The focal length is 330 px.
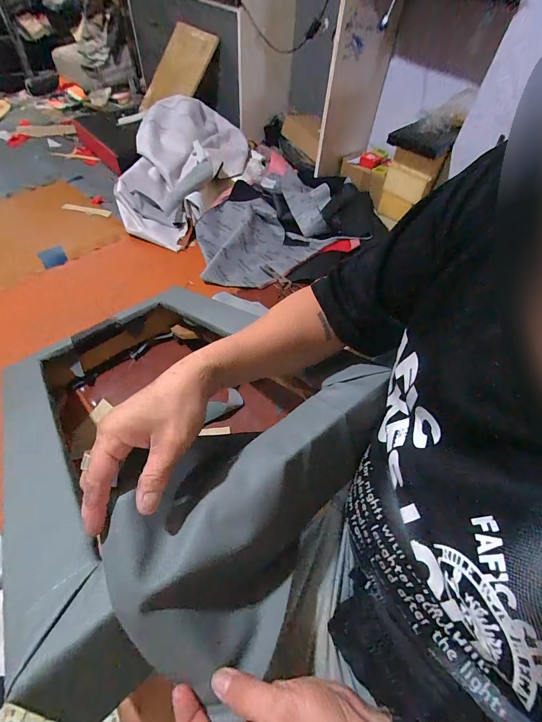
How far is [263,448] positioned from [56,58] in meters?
2.200

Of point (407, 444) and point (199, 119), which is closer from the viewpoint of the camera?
point (407, 444)

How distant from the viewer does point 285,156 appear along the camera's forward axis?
4.284 ft

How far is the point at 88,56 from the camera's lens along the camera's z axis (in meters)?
1.602

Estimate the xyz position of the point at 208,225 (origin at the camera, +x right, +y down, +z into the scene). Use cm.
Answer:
(-21.7, -47.0, 113.4)

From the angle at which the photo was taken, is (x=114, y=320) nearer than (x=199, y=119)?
Yes

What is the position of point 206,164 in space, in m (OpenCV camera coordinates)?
(-0.226, -0.688, 1.144)

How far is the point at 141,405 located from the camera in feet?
0.910

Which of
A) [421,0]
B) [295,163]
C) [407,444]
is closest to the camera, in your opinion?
[407,444]

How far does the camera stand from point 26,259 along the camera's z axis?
0.976 metres

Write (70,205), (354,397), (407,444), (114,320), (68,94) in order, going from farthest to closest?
1. (68,94)
2. (70,205)
3. (114,320)
4. (354,397)
5. (407,444)

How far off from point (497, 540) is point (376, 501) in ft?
0.515

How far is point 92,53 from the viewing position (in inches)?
63.19

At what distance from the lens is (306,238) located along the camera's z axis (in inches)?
46.07

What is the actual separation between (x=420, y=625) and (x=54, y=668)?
302 millimetres

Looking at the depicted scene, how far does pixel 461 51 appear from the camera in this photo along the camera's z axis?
942mm

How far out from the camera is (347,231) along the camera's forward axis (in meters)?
1.296

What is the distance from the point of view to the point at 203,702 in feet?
0.886

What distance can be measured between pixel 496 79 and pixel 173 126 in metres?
0.981

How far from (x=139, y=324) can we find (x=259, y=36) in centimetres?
111.0

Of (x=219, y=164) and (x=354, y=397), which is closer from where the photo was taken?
(x=354, y=397)

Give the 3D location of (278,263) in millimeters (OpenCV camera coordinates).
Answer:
(25, -324, 1085)

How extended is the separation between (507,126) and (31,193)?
58.36 inches
